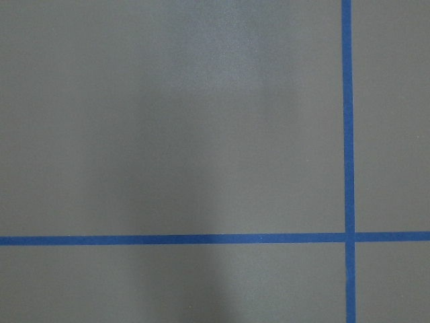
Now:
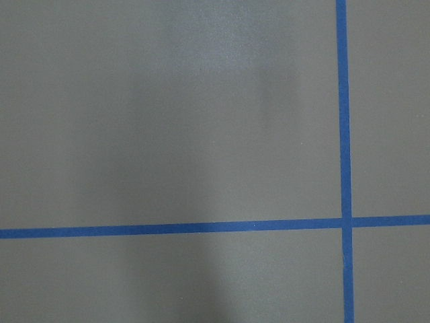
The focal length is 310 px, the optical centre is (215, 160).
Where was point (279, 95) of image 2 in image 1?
[287, 115]
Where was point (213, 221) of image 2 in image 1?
[222, 232]
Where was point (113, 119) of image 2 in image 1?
[129, 134]
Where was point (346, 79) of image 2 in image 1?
[350, 101]
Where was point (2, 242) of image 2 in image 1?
[19, 249]
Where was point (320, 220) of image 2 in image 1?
[324, 234]
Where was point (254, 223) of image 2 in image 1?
[261, 236]
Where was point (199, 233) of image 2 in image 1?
[208, 244]
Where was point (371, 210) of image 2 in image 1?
[374, 226]
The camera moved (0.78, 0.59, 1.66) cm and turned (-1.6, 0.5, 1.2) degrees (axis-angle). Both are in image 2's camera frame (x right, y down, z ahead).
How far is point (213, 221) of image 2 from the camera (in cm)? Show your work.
In image 1: (222, 232)
Lens distortion: small
Corrected for the turn = (222, 232) rotated by (1.6, -0.5, -1.2) degrees = (221, 223)
Parallax in x = 221 - 213 = 8 px, too small to triangulate
Depth by eye ~ 31.9 cm
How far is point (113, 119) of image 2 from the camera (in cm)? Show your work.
In image 1: (129, 134)
Lens distortion: small
Corrected for the turn = (129, 134) rotated by (1.6, -0.5, -1.2) degrees = (125, 127)
Parallax in x = 125 - 113 = 12 px
Pixels from centre = 125 - 215 = -90 px
Depth = (focal length * move right - pixels from centre * move ahead) / parallax = (310 * 0.78 - (-90) * 1.66) / 12 = (241.8 - (-149.4)) / 12 = 391.2 / 12 = 32.6 cm
